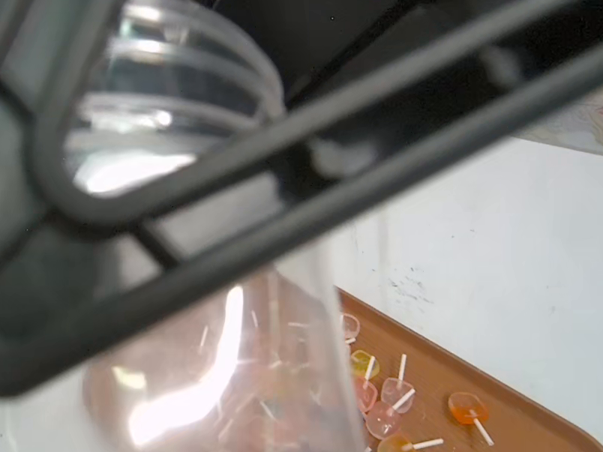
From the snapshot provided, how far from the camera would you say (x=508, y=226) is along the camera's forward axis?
55.6 centimetres

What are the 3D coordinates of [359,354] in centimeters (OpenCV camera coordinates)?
(3.9, 9.4, 42.3)

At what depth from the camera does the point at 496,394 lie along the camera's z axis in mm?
410

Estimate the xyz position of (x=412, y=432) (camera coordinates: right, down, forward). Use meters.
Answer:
(0.070, 0.133, 0.384)

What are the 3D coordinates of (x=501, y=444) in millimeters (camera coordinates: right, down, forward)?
(122, 135, 387)

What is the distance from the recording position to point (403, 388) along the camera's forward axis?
0.41m

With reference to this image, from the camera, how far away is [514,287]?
49.9 centimetres

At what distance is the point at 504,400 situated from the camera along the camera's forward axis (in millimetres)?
408

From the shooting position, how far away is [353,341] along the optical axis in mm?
434

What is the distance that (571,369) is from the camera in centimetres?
44.1

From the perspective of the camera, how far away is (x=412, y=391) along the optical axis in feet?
1.32

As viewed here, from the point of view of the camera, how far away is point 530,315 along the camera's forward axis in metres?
0.48
